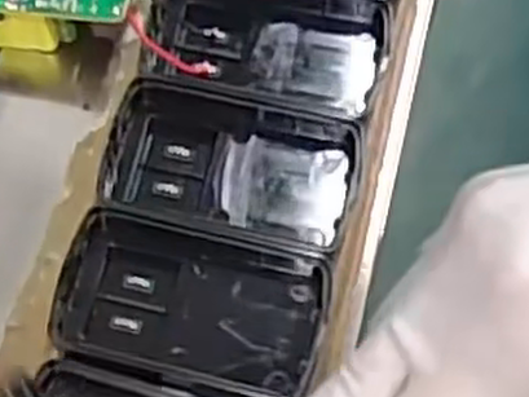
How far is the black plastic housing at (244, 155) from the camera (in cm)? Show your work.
Edges: (110, 135), (351, 192)
Actual span ≈ 7.1 cm
Span in the image = √((351 - 110)² + (192 - 135)²) = 248 px
Focal length ≈ 970 px
Depth = focal length · actual span / span in the image = 970 · 7.1 / 248 = 27.8 cm
